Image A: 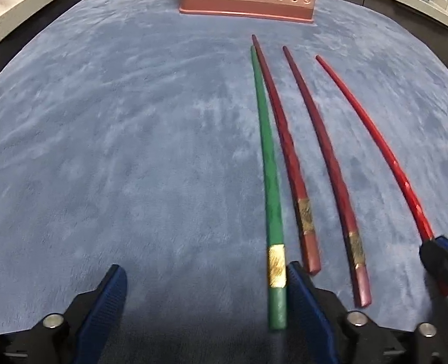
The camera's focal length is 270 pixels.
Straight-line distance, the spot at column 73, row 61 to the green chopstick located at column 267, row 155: 8.7 in.
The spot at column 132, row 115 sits 6.8 in from the camera.
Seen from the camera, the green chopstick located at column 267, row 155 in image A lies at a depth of 6.2 in.
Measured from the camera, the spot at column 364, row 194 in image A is 5.9 in away.
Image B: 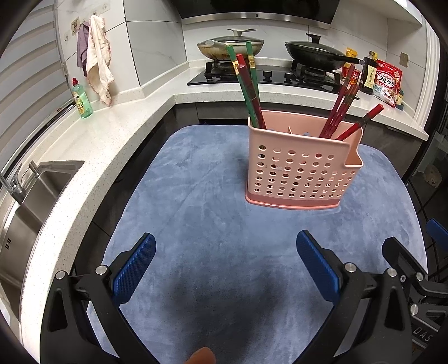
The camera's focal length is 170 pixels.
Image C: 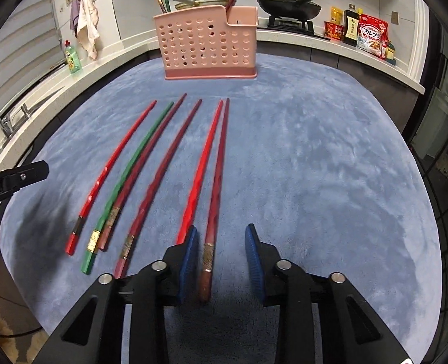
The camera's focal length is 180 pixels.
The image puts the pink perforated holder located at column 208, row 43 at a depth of 9.9 in.
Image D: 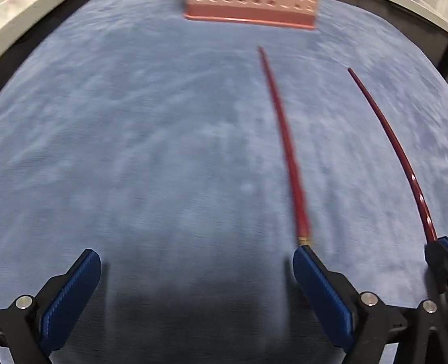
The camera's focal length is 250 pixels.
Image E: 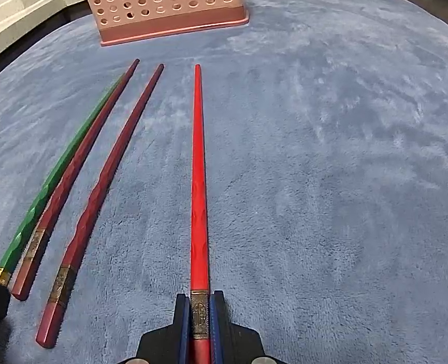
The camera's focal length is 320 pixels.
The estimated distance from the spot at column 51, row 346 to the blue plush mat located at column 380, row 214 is 6.3 in.
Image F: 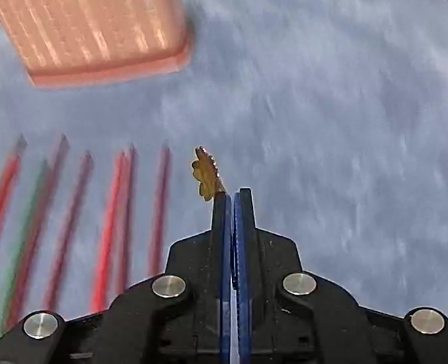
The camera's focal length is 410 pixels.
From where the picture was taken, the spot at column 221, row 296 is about 3.4 in away.
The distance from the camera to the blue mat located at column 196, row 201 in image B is 12.0 in.
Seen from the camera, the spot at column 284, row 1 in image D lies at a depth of 9.9 in.
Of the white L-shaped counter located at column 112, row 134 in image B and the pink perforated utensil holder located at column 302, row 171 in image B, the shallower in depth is the pink perforated utensil holder.
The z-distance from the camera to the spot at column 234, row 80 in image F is 14.0 in.
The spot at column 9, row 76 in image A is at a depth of 8.6 in.
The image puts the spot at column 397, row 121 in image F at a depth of 11.6 in.
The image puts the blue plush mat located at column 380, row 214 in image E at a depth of 5.5 in.
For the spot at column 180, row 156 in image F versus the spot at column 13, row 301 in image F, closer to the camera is the spot at column 13, row 301 in image F.
